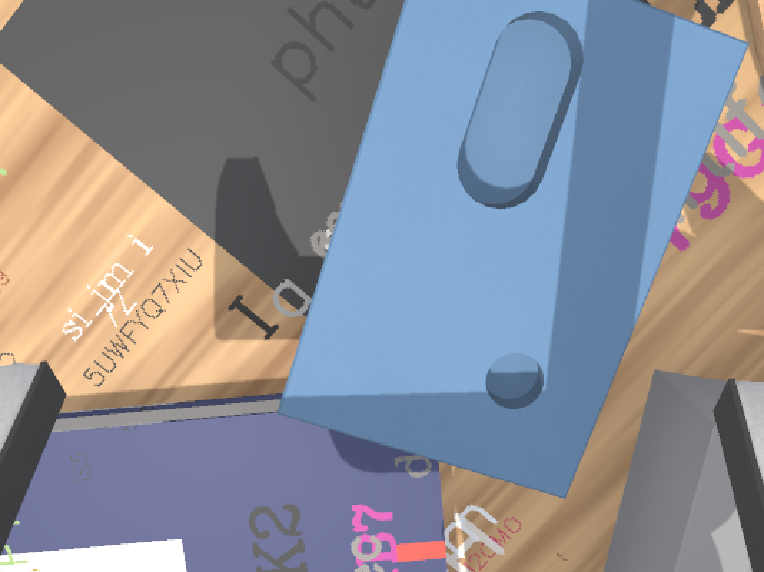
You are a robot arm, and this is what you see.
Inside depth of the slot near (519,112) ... 0.010 meters
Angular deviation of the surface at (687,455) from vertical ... 0°
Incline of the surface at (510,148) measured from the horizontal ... 0°
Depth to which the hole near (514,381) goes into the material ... 0.006 meters
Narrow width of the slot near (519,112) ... 0.016 meters
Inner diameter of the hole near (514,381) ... 0.011 meters
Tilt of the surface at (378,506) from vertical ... 90°
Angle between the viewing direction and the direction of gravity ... 11°
